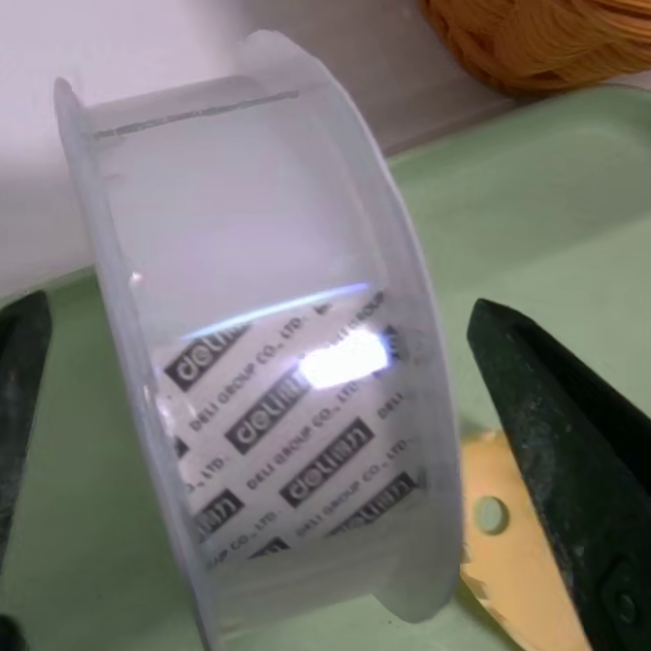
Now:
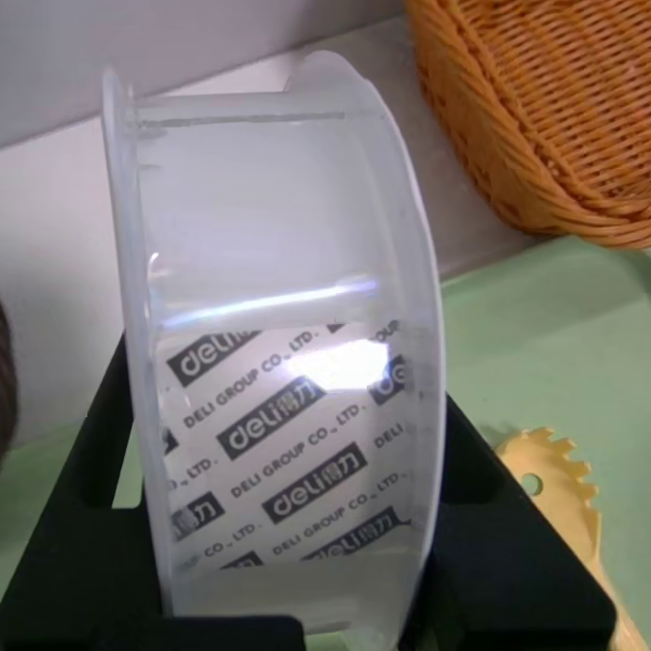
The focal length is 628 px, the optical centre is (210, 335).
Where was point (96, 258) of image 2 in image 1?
out of view
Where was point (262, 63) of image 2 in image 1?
out of view
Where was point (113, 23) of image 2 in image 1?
out of view
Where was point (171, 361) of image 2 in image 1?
moved
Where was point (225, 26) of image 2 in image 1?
out of view
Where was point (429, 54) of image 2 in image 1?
out of view
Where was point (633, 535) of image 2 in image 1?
hidden
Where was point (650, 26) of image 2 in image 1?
out of view
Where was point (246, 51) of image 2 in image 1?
out of view
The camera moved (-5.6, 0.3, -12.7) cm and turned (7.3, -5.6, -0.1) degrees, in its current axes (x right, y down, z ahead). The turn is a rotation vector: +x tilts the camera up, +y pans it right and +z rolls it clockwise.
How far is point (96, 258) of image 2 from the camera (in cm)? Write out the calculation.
Same point in image 1: out of view, so can't triangulate
Depth: about 33.1 cm
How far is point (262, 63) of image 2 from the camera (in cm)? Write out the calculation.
Same point in image 1: out of view, so can't triangulate
Depth: about 36.4 cm
